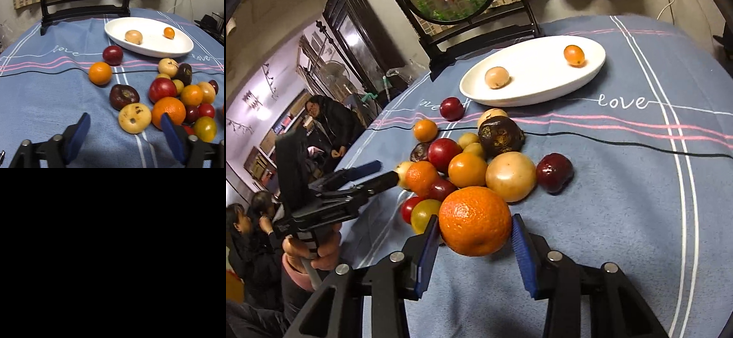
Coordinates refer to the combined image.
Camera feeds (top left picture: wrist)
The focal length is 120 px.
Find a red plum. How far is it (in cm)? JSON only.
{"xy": [113, 54], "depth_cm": 21.4}
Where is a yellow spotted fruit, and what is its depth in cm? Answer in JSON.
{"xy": [134, 117], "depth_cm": 12.7}
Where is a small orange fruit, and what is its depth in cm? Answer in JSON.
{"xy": [169, 32], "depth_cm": 33.2}
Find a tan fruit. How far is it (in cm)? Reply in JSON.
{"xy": [134, 36], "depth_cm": 27.1}
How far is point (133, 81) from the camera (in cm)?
20.7
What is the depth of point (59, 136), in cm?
7.0
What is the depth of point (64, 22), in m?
0.39
